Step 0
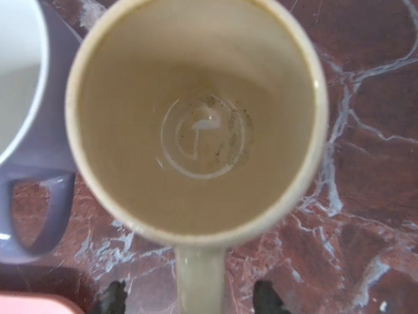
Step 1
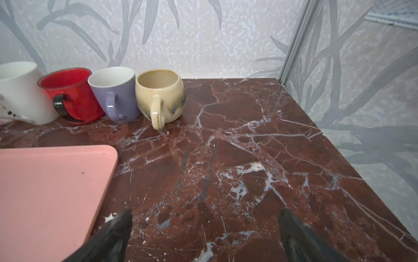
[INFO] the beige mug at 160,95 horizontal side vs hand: left
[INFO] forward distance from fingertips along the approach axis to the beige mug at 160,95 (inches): 8
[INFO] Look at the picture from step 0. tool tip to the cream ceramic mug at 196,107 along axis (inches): 4
